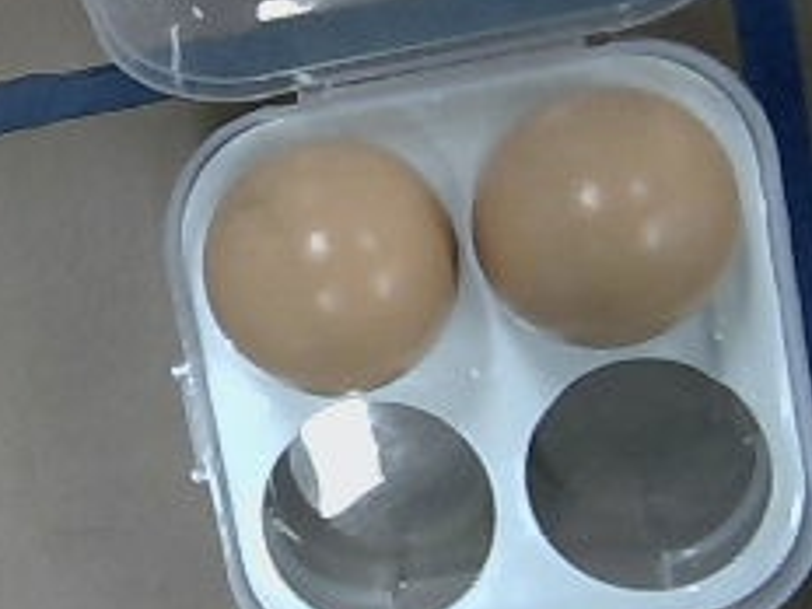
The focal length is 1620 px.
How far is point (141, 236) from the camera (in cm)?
31.1
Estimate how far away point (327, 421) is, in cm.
27.9
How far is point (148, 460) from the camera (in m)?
0.317
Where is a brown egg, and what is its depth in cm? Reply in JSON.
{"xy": [327, 243], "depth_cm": 24.6}
